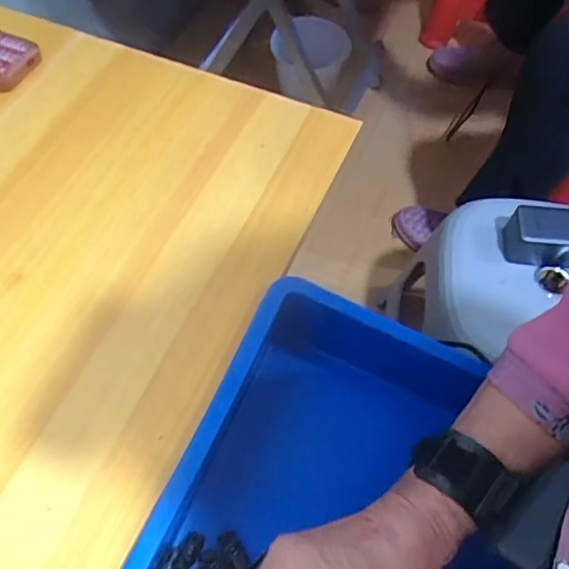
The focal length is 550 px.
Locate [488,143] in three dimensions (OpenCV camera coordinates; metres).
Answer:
(0.458, -0.314, 1.276)

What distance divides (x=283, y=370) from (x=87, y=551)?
197 millimetres

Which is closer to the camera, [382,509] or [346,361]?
[382,509]

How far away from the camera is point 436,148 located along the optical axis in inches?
50.05

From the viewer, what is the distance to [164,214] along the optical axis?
17.80 inches

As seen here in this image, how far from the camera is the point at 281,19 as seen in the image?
106.8 cm

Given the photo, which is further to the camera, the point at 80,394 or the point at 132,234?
the point at 132,234

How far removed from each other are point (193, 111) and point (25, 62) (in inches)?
6.90

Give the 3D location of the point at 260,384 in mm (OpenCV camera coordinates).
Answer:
(-20, 81, 442)

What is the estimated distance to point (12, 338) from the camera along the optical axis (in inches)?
15.12

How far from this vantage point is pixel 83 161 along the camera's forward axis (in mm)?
476

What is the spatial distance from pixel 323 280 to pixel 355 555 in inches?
31.23

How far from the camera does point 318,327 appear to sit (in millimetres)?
433

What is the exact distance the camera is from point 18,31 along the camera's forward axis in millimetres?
563

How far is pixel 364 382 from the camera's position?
0.456 metres

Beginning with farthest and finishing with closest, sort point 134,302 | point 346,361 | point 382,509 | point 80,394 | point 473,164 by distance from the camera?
point 473,164 > point 346,361 > point 134,302 > point 80,394 > point 382,509

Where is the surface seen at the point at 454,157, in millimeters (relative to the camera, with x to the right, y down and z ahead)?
(388, -289, 1297)

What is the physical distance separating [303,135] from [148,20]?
95.0 cm

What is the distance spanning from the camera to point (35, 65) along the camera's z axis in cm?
53.9

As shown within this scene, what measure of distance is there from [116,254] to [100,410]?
12.8 cm

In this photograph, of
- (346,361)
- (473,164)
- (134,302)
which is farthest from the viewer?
(473,164)

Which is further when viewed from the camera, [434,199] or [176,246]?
[434,199]

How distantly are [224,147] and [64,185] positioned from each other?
139mm
